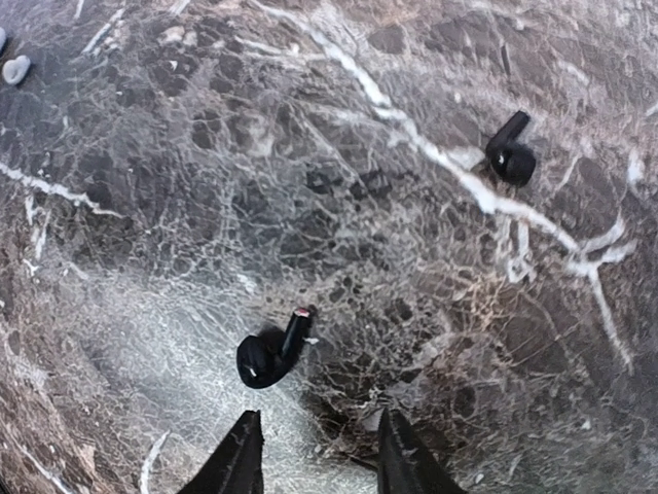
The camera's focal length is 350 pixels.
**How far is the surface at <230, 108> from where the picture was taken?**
136mm

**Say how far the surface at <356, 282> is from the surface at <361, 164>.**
41mm

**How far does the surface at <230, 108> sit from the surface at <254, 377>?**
105mm

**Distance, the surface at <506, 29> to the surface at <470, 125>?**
54mm

